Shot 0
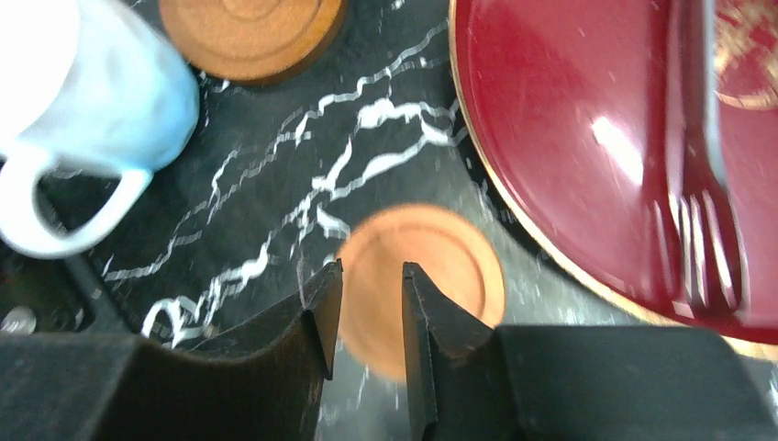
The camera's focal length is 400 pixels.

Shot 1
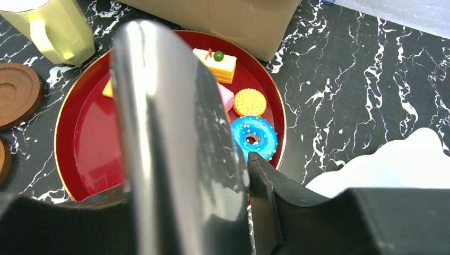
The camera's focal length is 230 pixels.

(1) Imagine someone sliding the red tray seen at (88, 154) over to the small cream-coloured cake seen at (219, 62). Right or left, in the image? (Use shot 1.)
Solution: Right
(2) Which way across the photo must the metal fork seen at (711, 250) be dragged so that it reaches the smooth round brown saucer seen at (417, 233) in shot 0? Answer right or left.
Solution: Left
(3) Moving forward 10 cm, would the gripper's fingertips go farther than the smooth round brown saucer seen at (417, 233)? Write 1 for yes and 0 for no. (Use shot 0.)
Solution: 1
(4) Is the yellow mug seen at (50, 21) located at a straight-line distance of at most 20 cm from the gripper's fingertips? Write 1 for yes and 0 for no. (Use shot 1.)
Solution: 0
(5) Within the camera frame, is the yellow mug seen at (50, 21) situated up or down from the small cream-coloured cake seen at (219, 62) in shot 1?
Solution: Up
